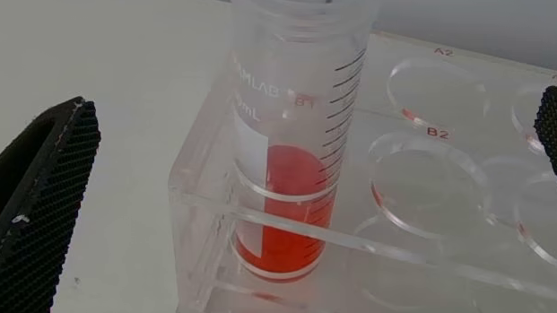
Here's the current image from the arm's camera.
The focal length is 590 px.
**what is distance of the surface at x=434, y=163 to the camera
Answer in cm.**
It's 24.0 cm away.

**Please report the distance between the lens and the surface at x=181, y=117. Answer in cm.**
Close to 25.4 cm.

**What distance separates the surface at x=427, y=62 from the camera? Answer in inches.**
Around 11.2 in.

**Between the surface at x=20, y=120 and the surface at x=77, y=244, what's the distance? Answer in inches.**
2.7 in or so.

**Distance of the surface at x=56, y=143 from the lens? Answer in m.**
Looks like 0.106 m.

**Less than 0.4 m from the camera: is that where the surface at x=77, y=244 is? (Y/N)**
Y

